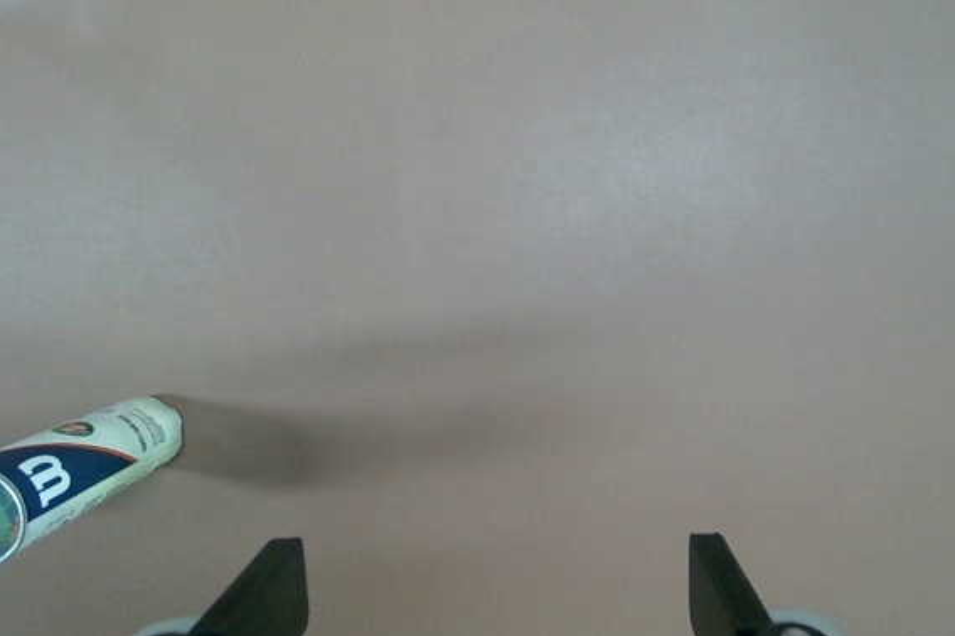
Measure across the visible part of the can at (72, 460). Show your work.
Actual size ≈ 6.9 cm
Edges: (53, 429), (98, 504)
Size in the image = sqrt((98 - 53)^2 + (504 - 429)^2) = 87 px
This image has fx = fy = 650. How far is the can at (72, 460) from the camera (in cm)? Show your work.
Depth = focal length * actual size / size in the image = 650 * 6.9 / 87 = 51.6 cm
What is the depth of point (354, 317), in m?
0.63
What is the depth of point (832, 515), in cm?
64.4
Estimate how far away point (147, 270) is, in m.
0.63
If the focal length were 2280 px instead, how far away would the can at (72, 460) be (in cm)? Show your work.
Depth = focal length * actual size / size in the image = 2280 * 6.9 / 87 = 180.8 cm
